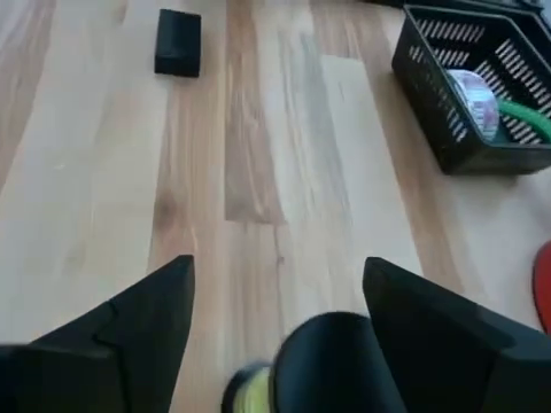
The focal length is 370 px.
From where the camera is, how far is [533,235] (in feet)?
0.972

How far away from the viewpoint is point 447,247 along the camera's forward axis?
0.268 metres

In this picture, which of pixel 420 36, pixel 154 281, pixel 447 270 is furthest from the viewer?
pixel 420 36

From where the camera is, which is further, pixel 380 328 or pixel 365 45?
pixel 365 45

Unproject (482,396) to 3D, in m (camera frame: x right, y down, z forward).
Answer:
(0.034, 0.031, 0.063)

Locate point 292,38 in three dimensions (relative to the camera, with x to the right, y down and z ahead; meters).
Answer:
(0.015, -0.158, 0.353)

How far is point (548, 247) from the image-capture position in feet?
0.933

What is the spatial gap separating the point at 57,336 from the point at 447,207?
28.3 centimetres

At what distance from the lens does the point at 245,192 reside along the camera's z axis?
0.248 meters

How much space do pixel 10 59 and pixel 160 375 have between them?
285mm

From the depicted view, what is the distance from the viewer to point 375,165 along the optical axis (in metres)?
0.292

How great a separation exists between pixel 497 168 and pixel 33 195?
1.070 ft

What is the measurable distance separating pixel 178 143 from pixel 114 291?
110 millimetres

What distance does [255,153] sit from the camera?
0.880 feet

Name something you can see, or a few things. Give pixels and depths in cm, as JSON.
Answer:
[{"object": "black tray", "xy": [448, 129], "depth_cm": 29.0}]

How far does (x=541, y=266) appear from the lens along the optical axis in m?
0.273

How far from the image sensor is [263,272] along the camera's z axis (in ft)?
0.727

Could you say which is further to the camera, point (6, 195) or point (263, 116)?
point (263, 116)
